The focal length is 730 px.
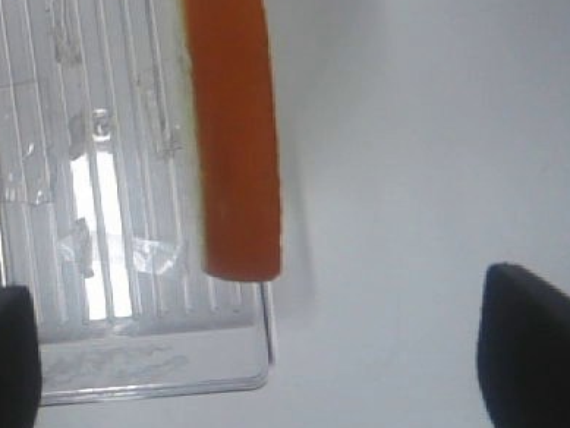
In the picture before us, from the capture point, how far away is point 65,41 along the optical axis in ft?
1.010

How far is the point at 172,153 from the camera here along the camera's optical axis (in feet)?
1.029

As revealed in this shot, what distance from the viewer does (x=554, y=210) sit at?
314 millimetres

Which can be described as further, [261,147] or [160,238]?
[160,238]

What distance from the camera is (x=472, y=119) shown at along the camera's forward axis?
309 mm

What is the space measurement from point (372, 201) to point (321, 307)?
5.0cm

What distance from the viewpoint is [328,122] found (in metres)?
0.311

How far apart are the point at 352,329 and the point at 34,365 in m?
0.215

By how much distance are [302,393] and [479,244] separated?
9.9 cm

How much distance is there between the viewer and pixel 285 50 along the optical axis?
0.307 metres

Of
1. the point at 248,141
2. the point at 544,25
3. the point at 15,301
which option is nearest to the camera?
the point at 15,301

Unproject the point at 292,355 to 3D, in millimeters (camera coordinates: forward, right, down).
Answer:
(324, 3, 60)

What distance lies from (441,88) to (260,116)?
15.1 centimetres

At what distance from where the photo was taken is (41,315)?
32.4cm

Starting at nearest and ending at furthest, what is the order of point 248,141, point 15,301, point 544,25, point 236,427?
point 15,301 < point 248,141 < point 544,25 < point 236,427

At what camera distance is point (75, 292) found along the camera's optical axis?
0.322 metres

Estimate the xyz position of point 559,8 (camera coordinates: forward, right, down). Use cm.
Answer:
(30.3, 11.2, -8.5)

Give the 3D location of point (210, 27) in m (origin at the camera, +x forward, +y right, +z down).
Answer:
(0.175, -0.018, -0.046)

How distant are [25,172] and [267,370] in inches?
5.34

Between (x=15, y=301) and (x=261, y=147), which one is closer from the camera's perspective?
(x=15, y=301)

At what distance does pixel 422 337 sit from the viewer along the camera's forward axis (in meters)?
0.322

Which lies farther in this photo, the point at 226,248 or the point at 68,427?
the point at 68,427
